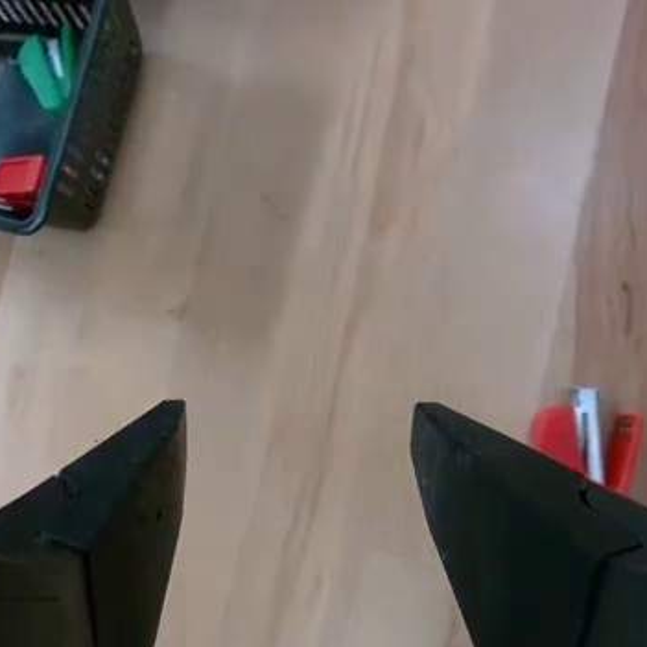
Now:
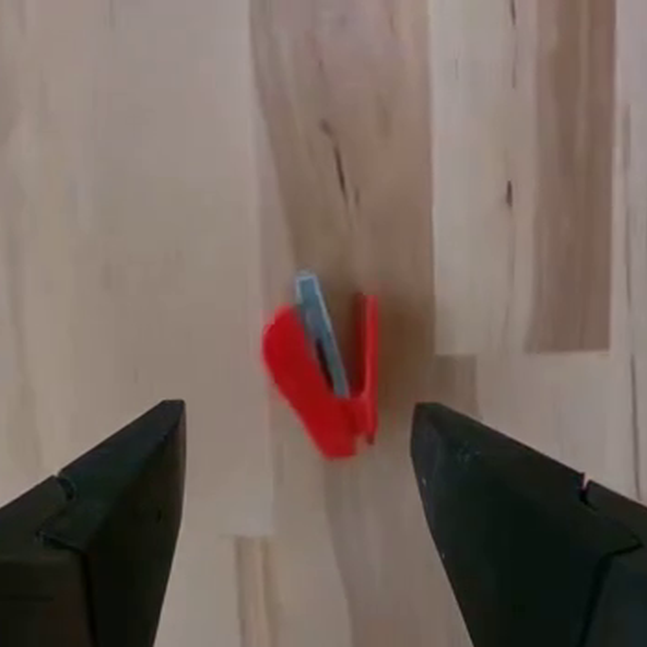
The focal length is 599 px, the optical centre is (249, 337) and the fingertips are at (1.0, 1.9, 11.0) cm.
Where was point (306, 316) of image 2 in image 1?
[575, 417]
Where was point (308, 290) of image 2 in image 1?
[582, 398]
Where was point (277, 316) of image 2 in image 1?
[548, 408]
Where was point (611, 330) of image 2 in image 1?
out of view
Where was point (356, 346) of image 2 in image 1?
[612, 459]
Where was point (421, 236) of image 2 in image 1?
out of view
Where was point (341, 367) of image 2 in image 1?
[598, 467]
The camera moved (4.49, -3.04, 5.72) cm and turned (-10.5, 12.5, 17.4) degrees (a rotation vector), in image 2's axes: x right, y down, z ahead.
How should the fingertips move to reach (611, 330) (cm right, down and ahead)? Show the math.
In image 1: out of view, so can't triangulate
Depth ≈ 15.1 cm
Right of the camera = (x - centre x) · depth / focal length = (611 - 249) · 15.1 / 599 = 9.1 cm
Down from the camera = (y - centre y) · depth / focal length = (330 - 337) · 15.1 / 599 = -0.2 cm
Offset = (right, down, depth) - fingertips = (9.1, -0.2, 15.1) - (1.0, 1.9, 11.0) = (8.1, -2.1, 4.1) cm
Would the fingertips close on that exact spot? no
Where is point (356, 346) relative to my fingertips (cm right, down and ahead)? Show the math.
In image 1: (612, 459)
Lens distortion: small
Corrected for the turn = (612, 459) rotated by (10.5, -12.5, -17.4) degrees = (454, 259)
Shift in x = 454 - 356 = 98 px
Pixels from centre = 454 - 249 = 205 px
Depth = (focal length · move right - pixels from centre · move ahead) / shift = (599 · 4.49 - 205 · 5.72) / 98 = (2689.51 - 1172.6) / 98 = 1516.91 / 98 = 15.5 cm
Right of the camera = (x - centre x) · depth / focal length = (356 - 249) · 15.5 / 599 = 2.8 cm
Down from the camera = (y - centre y) · depth / focal length = (346 - 337) · 15.5 / 599 = 0.2 cm
Offset = (right, down, depth) - fingertips = (2.8, 0.2, 15.5) - (1.0, 1.9, 11.0) = (1.8, -1.7, 4.5) cm
Would the fingertips close on that exact spot? no
